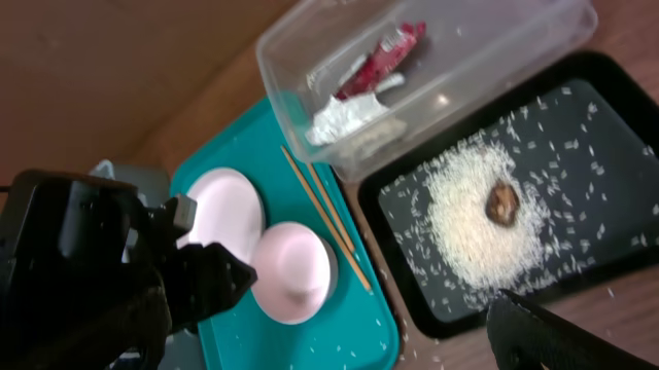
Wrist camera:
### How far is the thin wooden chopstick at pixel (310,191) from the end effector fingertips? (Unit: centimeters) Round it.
37cm

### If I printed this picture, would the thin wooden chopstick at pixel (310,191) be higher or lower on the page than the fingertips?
higher

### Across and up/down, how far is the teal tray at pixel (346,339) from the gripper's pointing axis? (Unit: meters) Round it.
right by 0.02m / down by 0.27m

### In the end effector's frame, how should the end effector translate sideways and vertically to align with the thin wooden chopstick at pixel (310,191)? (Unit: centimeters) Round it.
left by 2cm / down by 13cm

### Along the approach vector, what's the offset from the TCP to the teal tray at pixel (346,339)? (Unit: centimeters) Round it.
22cm

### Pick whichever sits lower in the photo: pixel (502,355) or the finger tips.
pixel (502,355)

